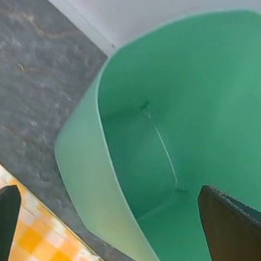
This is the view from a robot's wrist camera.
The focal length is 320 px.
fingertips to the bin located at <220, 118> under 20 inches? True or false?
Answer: True.
